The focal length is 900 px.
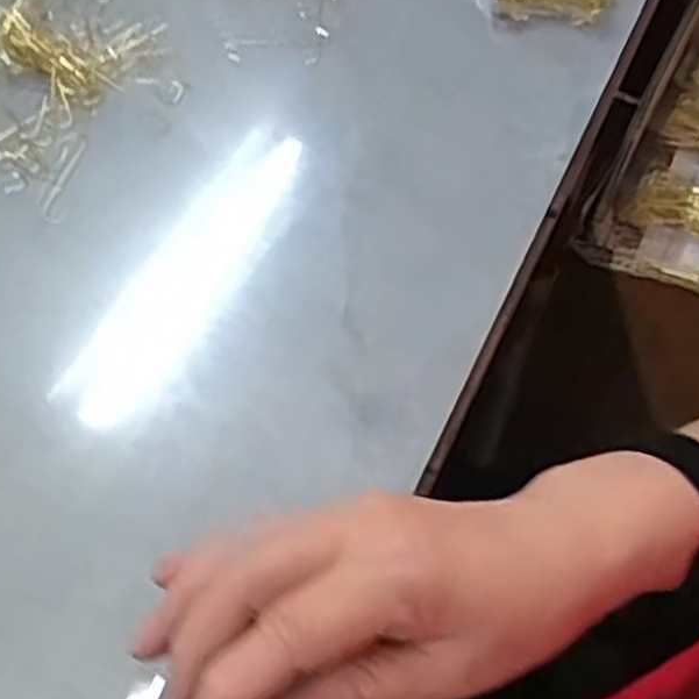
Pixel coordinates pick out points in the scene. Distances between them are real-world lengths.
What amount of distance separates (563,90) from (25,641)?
392mm

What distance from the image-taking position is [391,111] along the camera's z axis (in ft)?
1.592

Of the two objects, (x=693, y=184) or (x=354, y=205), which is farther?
(x=693, y=184)

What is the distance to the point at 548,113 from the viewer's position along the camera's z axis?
0.494 meters

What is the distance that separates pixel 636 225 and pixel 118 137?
38.0 centimetres

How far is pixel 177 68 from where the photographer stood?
50.2cm

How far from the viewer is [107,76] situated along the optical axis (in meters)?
0.490

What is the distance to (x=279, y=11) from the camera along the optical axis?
53.3 centimetres

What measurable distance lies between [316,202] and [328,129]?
0.050m

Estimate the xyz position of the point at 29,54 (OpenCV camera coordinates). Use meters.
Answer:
(-0.175, -0.162, 0.492)

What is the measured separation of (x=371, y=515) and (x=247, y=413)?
0.413 ft

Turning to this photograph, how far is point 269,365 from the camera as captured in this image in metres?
0.401

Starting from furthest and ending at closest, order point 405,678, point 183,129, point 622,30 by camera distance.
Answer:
point 622,30 > point 183,129 > point 405,678

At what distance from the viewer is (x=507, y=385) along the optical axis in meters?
0.659

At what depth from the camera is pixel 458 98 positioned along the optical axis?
491mm

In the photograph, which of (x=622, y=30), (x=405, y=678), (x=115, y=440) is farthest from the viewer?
(x=622, y=30)

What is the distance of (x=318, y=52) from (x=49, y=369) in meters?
0.247

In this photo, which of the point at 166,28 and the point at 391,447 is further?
the point at 166,28

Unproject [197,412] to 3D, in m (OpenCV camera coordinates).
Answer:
(-0.066, 0.027, 0.387)

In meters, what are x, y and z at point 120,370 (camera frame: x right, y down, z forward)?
(-0.101, 0.009, 0.394)

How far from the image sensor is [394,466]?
37.4 cm

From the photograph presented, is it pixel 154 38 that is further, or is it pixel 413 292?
pixel 154 38

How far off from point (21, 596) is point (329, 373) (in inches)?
6.09
